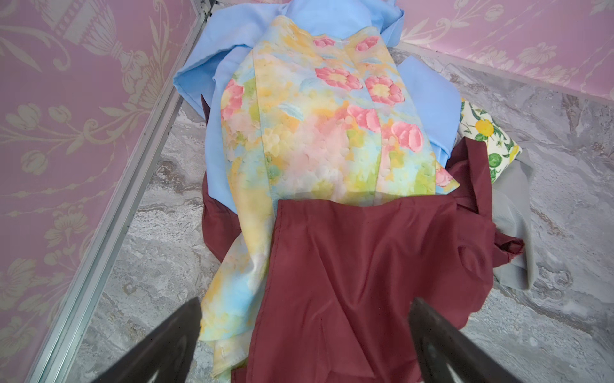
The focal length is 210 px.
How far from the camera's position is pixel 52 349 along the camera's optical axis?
0.828 feet

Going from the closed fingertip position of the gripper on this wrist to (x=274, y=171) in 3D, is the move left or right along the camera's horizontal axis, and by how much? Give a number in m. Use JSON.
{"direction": "left", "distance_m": 0.027}

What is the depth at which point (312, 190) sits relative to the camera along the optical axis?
20.8 cm

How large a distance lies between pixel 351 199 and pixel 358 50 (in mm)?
201

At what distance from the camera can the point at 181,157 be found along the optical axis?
30.1 cm

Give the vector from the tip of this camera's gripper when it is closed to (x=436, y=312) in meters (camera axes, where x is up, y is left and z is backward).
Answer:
(0.008, -0.049, 0.015)

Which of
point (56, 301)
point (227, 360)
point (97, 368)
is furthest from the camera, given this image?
point (56, 301)

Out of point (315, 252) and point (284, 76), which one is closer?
point (315, 252)

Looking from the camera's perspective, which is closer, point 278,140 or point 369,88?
point 278,140

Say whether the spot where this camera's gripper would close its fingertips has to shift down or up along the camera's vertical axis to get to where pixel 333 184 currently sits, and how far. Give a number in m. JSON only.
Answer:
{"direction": "up", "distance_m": 0.054}

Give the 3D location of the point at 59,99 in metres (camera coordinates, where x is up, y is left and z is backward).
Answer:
(0.089, 0.265, -0.232)

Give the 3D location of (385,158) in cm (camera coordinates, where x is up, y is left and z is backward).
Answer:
(2.6, -7.6, -20.3)

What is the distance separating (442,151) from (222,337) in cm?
29.0

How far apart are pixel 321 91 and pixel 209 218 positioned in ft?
0.633

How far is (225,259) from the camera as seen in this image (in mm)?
228

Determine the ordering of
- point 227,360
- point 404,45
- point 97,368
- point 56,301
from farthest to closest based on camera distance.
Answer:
point 404,45 → point 56,301 → point 97,368 → point 227,360

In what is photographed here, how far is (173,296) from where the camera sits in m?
0.257

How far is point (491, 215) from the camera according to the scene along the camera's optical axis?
0.260 meters

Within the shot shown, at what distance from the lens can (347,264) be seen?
0.635 feet

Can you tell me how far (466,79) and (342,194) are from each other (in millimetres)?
355

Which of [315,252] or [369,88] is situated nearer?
[315,252]

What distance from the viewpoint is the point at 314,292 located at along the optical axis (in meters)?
0.185

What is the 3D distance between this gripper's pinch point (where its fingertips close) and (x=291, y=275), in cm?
10.5

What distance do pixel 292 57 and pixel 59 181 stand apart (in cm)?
30.1

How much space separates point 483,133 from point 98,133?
498mm

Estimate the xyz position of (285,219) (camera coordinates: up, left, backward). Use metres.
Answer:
(-0.027, 0.018, -0.199)

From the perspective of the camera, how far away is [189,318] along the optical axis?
0.283ft
